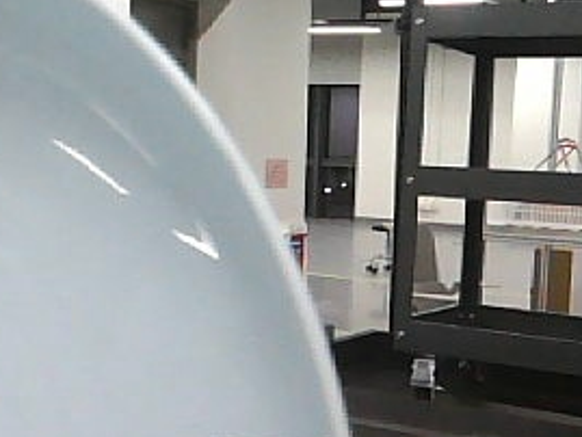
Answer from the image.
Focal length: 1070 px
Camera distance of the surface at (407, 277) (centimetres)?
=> The surface at (407, 277) sits about 184.6 cm away.
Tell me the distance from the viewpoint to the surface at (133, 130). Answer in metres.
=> 0.146 m or so.
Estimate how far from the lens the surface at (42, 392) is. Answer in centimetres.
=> The camera is 15.0 cm from the surface at (42, 392).
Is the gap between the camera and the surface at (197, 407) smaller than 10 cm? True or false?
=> false
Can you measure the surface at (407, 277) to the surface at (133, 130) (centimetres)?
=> I get 171.9 cm.
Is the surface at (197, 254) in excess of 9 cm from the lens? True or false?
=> true
